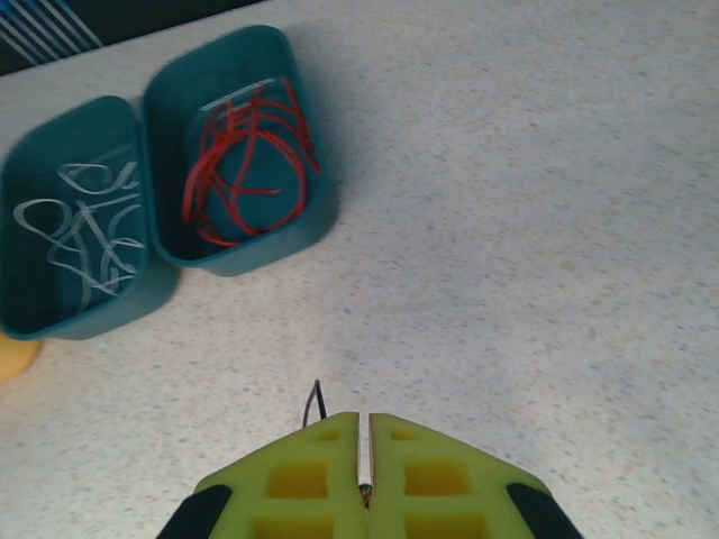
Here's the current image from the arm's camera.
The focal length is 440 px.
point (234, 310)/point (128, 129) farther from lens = point (128, 129)
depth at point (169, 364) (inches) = 16.0
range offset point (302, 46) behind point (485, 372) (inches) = 6.6
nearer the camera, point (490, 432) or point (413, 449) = point (413, 449)
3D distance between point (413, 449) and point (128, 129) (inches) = 20.9
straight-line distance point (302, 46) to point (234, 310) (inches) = 12.3
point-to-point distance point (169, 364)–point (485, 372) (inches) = 11.1
